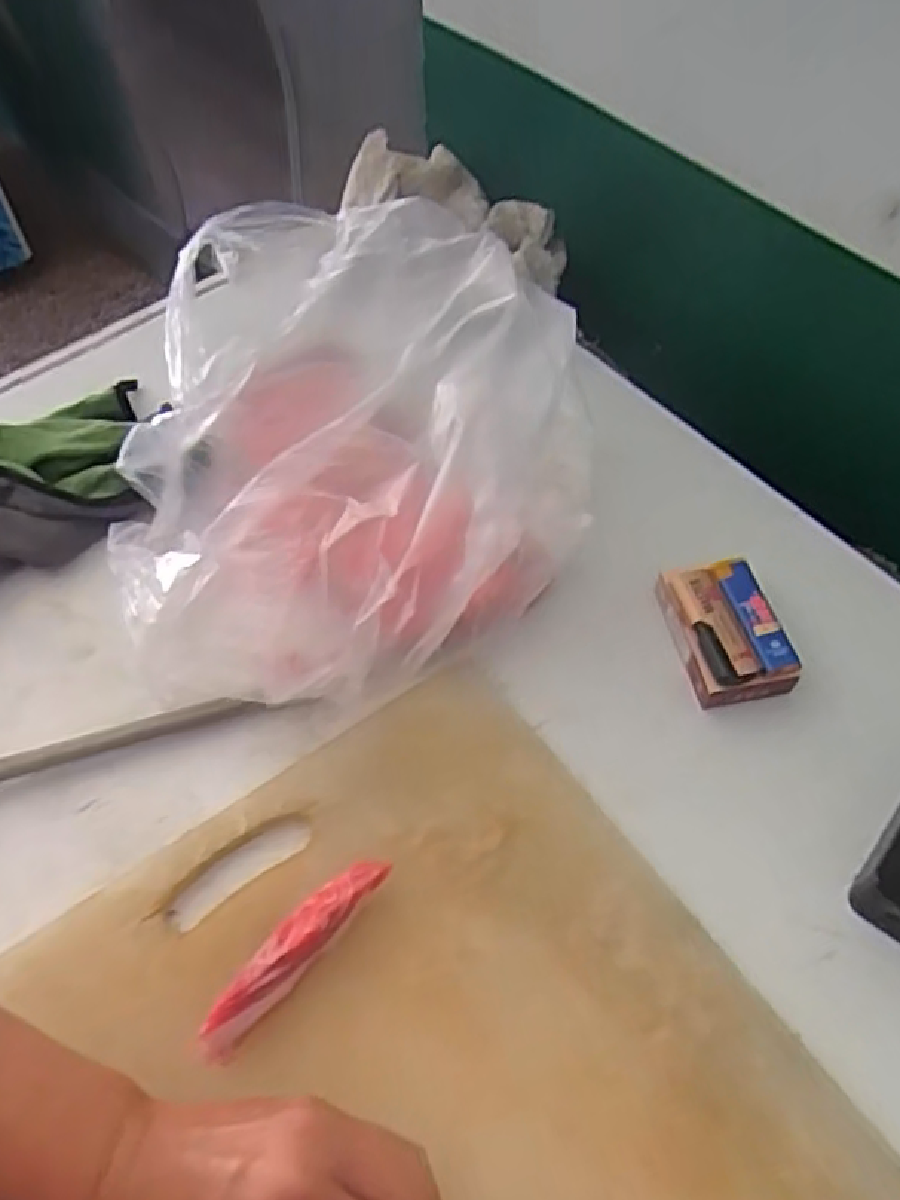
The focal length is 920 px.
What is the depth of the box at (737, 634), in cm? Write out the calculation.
Edge pixels: (702, 566), (756, 699)
True span ~ 8.7 cm
Span in the image = sqrt((756 - 702)**2 + (699 - 566)**2) = 144 px
Depth = focal length * true span / span in the image = 920 * 8.7 / 144 = 55.6 cm
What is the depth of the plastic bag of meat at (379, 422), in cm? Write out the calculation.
Edge pixels: (356, 208), (356, 692)
True span ~ 29.4 cm
Span in the image = 692 - 208 = 484 px
Depth = focal length * true span / span in the image = 920 * 29.4 / 484 = 55.9 cm
